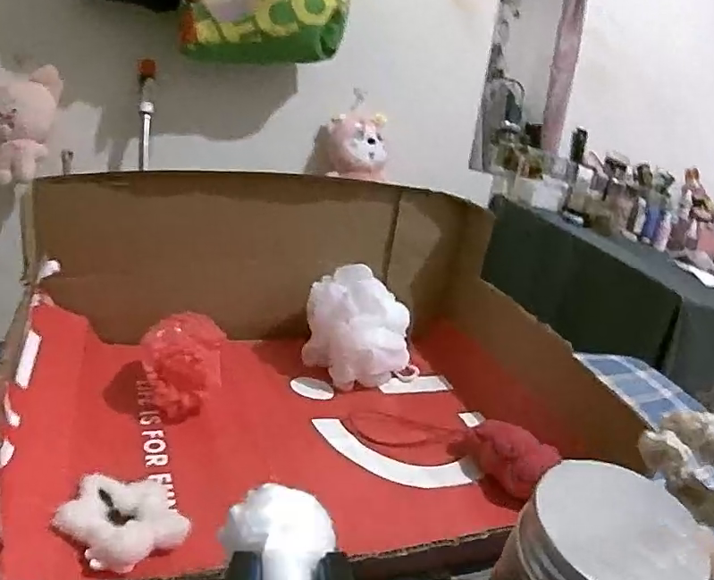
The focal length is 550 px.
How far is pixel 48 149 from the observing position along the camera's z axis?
1.053 meters

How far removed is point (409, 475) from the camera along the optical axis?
317mm

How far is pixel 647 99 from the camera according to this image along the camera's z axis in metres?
1.551

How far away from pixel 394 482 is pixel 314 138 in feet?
3.551

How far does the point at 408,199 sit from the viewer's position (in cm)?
45.5

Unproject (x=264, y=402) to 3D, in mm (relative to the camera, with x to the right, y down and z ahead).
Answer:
(-63, 76, 362)

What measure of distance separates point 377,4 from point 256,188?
1014 mm

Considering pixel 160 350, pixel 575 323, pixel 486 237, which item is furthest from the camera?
pixel 575 323

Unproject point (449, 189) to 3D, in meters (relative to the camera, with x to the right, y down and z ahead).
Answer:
(0.249, -0.277, 1.446)

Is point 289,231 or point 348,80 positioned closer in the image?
point 289,231

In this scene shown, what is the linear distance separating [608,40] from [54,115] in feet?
4.878

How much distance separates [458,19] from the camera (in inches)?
50.06

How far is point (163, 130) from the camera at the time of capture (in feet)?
3.745

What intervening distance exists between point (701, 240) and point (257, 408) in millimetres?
1604

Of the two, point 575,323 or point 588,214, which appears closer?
point 575,323

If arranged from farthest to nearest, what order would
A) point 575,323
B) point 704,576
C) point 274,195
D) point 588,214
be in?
point 588,214, point 575,323, point 274,195, point 704,576

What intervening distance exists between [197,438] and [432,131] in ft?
3.952

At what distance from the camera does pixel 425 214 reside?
0.466 metres

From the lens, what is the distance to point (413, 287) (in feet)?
1.596

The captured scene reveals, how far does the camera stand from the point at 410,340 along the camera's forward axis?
50.5 centimetres

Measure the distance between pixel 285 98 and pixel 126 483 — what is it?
1.101 meters

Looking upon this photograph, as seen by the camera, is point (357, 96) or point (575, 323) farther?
point (357, 96)

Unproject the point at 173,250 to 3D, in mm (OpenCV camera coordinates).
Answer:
(-134, -33, 394)
